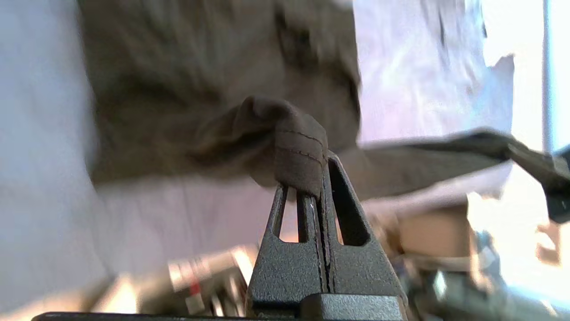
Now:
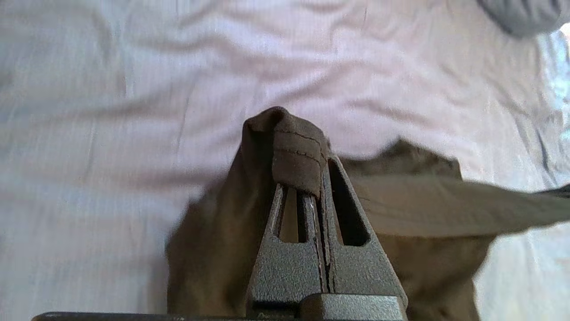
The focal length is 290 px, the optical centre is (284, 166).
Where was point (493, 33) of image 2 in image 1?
out of view
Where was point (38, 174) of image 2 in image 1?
out of view
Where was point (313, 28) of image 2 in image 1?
out of view
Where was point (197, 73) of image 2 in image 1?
out of view
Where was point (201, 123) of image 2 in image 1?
out of view
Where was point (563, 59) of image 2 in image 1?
out of view
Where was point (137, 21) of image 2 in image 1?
out of view
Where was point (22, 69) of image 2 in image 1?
out of view
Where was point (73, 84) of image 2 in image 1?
out of view
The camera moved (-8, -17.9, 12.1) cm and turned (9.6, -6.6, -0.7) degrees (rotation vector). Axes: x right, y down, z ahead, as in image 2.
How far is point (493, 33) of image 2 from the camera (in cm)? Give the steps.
Same point in image 1: out of view, so can't triangulate
Depth: about 65.6 cm
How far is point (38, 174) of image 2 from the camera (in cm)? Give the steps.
Same point in image 1: out of view, so can't triangulate
Depth: about 21.6 cm
